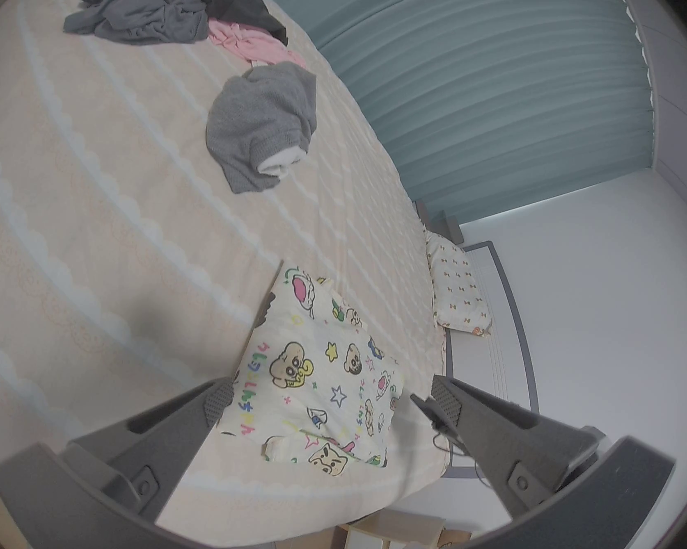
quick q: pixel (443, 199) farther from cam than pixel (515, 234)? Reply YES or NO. YES
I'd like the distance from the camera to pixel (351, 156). 0.583m
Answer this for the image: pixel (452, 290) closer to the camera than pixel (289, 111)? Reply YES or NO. NO
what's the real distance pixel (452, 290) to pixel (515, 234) 0.849m
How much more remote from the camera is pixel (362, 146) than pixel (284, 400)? 0.570m
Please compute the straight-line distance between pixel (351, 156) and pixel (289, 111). 0.399m
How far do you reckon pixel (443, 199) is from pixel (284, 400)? 1.852m
